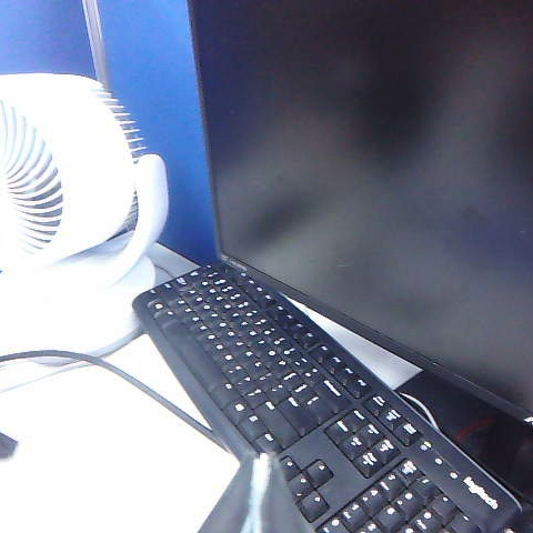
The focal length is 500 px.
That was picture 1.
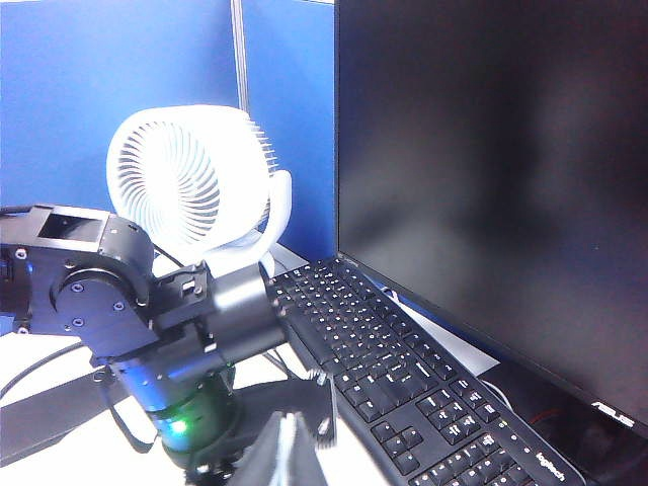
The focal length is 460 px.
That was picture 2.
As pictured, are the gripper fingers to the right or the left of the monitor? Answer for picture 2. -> Left
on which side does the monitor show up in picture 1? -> Right
